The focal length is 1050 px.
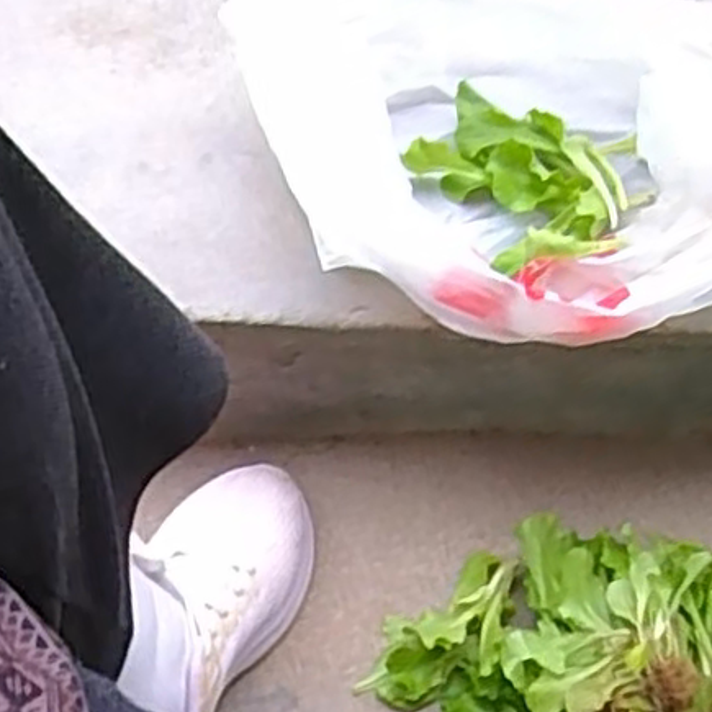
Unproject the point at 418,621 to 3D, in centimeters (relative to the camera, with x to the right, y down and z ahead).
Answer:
(3.9, 16.6, 65.6)

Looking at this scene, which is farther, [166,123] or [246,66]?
[166,123]

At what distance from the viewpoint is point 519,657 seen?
0.596 metres

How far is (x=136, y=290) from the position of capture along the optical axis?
1.440 ft

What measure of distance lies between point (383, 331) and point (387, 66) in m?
0.165

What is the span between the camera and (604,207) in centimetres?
60.1

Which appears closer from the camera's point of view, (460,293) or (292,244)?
(460,293)

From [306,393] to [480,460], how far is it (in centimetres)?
13.3

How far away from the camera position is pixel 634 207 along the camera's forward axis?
0.611 metres

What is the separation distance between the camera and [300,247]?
619mm

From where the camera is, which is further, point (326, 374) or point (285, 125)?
point (326, 374)

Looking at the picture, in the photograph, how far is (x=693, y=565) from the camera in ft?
2.018

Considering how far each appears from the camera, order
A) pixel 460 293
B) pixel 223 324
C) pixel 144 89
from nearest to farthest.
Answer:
1. pixel 460 293
2. pixel 223 324
3. pixel 144 89

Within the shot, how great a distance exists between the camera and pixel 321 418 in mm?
710

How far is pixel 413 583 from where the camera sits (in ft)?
2.234

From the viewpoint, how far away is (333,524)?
70.3 centimetres

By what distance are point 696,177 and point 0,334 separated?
0.387 m

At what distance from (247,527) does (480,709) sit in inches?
6.96

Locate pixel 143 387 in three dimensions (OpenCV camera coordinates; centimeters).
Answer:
(-9.3, 1.4, 46.0)

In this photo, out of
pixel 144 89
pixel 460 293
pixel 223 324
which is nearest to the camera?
pixel 460 293

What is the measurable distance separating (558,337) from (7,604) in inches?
13.26

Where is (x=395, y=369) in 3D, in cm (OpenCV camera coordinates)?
(2.4, 0.8, 64.0)

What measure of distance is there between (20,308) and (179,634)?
25.8 centimetres
